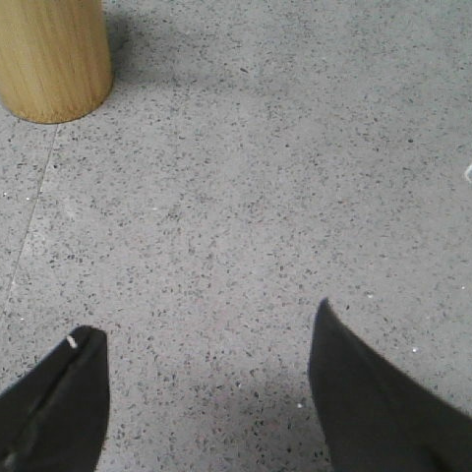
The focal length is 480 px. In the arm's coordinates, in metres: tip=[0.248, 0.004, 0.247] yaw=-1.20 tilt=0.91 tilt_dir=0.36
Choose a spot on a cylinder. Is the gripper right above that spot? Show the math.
Cylinder: at (44, 54)
Going straight down, the gripper lands at: (209, 442)
Error right in the picture ≈ -0.089 m
Error up in the picture ≈ 0.196 m
Picture right, in the arm's axes = (cos(yaw), sin(yaw)) = (cos(-1.20), sin(-1.20)) = (0.362, -0.932)
Picture up, in the arm's axes = (-sin(yaw), cos(yaw)) = (0.932, 0.362)
Move = error right · picture right + error up · picture up = -0.089 · (0.362, -0.932) + 0.196 · (0.932, 0.362) = (0.150, 0.154) m
Goal = tip + move = (0.248, 0.004) + (0.150, 0.154) = (0.398, 0.158) m
Length of the move = √(0.150² + 0.154²) = 0.215 m
Lined up (within 0.02 m)? 0.215 ≥ 0.02, so no
